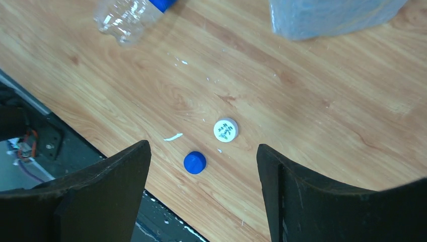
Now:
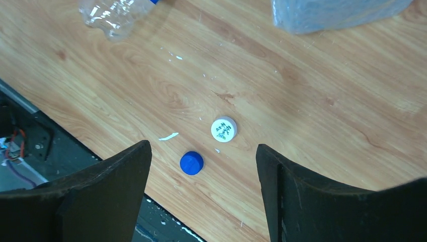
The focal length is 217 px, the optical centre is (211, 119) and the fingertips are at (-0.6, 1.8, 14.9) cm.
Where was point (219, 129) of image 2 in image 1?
[221, 129]
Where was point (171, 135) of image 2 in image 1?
[176, 135]
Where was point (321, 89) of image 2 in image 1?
[317, 92]
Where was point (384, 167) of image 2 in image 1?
[379, 167]
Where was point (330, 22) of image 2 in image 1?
[323, 30]
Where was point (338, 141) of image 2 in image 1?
[335, 142]
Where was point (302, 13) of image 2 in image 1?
[297, 21]
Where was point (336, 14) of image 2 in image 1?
[328, 22]
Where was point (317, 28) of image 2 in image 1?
[312, 35]
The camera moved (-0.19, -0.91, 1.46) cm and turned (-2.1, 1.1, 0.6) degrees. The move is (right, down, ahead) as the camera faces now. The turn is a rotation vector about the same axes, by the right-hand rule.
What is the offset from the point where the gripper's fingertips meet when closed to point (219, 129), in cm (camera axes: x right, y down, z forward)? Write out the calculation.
In image 1: (221, 129)
Lens distortion: small
Corrected for the turn = (221, 129) rotated by (2.1, -1.1, -0.6) degrees = (217, 121)
Shift in y = 121 − 129 = -8 px, too small to triangulate
Estimated depth ≈ 25.8 cm
Right of the camera = (x − centre x) × depth / focal length = (219 − 211) × 25.8 / 217 = 1.0 cm
Down from the camera = (y − centre y) × depth / focal length = (129 − 119) × 25.8 / 217 = 1.2 cm
Offset = (right, down, depth) − fingertips = (1.0, 1.2, 25.8) − (-0.6, 1.8, 14.9) = (1.6, -0.6, 10.9) cm
If I closed now, would that point be between the fingertips? no
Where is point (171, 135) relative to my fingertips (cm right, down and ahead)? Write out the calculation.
In image 1: (176, 135)
Lens distortion: small
Corrected for the turn = (176, 135) rotated by (2.1, -1.1, -0.6) degrees = (172, 127)
Shift in y = 127 − 135 = -8 px, too small to triangulate
Estimated depth ≈ 29.6 cm
Right of the camera = (x − centre x) × depth / focal length = (171 − 211) × 29.6 / 217 = -5.5 cm
Down from the camera = (y − centre y) × depth / focal length = (135 − 119) × 29.6 / 217 = 2.2 cm
Offset = (right, down, depth) − fingertips = (-5.5, 2.2, 29.6) − (-0.6, 1.8, 14.9) = (-4.9, 0.4, 14.7) cm
If I closed now, would that point be between the fingertips? no
